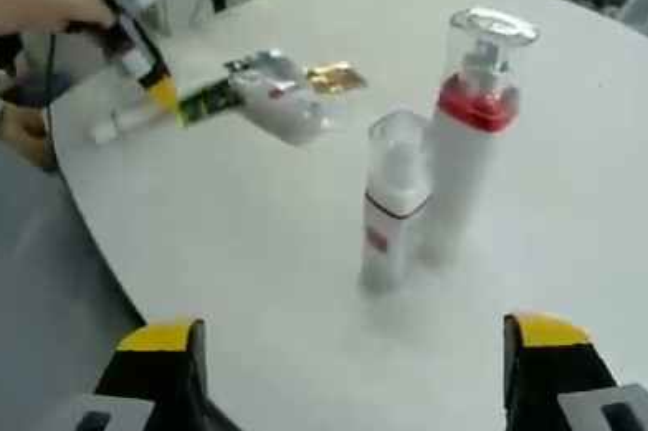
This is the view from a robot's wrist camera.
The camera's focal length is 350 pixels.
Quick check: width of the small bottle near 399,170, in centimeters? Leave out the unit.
3
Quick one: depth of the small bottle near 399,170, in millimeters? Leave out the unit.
163
